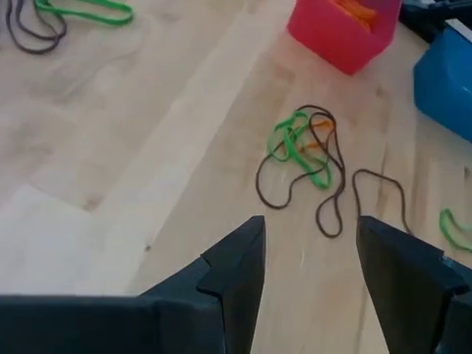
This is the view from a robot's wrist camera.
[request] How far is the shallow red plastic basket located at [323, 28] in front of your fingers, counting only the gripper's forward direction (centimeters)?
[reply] Close to 33.2 centimeters.
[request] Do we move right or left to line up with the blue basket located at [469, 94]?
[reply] Pretty sure it's right.
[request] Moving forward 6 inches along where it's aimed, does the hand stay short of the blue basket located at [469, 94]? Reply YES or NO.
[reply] YES
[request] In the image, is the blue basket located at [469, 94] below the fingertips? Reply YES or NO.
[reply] NO.
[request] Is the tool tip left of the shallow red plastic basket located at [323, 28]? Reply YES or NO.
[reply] YES
